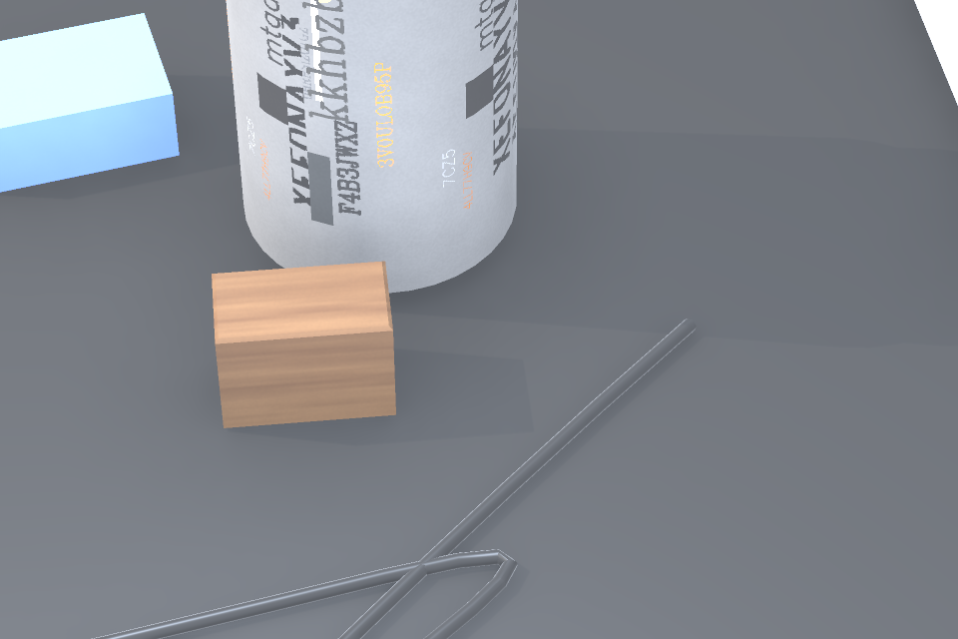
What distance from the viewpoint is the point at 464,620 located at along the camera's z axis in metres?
0.63

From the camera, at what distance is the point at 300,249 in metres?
0.69

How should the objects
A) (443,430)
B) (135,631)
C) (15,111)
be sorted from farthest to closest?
(15,111), (443,430), (135,631)

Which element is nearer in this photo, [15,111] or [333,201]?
[333,201]

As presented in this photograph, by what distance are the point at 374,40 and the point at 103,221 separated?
11.8 centimetres

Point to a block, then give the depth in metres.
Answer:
(303, 343), 0.652 metres

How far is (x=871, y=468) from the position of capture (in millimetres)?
661

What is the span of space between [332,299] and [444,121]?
0.05 metres

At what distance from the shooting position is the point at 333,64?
642 millimetres

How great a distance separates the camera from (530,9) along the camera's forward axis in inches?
30.72

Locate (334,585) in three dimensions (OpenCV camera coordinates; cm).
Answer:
(-3.3, 6.0, 63.2)

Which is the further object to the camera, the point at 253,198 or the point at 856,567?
the point at 253,198

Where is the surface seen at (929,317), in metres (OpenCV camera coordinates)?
(0.112, -0.001, 0.696)

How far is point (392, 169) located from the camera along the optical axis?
0.67 meters

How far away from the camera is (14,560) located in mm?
642

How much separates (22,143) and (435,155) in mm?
120

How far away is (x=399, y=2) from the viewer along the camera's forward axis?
62.9cm

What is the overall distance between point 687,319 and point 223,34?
6.55 inches
